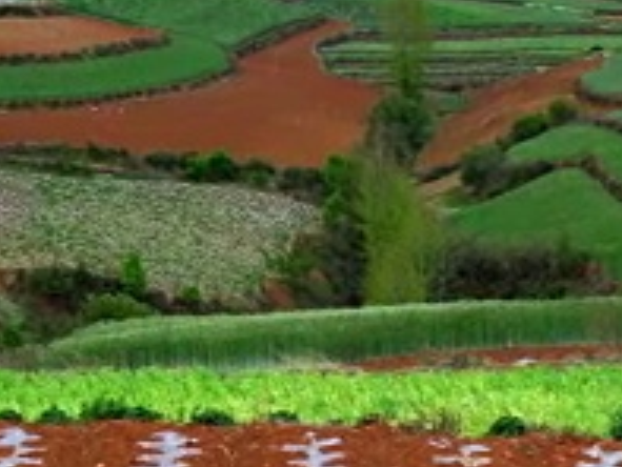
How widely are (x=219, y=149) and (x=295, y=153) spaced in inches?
157

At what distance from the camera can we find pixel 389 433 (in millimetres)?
20632

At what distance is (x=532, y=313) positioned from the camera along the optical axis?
34993 millimetres

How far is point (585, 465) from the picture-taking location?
1925 cm

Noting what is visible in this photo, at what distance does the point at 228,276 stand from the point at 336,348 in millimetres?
20745

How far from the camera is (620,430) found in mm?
21245

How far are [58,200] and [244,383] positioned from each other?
124 feet

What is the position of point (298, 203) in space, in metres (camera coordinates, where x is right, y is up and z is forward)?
(-0.52, 1.21, 66.84)

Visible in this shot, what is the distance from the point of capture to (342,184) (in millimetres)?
62995

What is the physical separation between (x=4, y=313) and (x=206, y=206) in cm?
1581

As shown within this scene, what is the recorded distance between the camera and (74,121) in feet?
243

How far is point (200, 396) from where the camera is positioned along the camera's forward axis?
23.3 m

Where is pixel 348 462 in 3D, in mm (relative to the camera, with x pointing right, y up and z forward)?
(442, -2677, 19153)

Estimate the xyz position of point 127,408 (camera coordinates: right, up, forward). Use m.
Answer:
(-2.44, -2.33, 21.80)

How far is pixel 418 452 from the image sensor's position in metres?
19.6

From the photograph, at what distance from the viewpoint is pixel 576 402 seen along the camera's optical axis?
2295cm

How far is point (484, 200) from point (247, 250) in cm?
1012

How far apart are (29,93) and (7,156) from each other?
9.81m
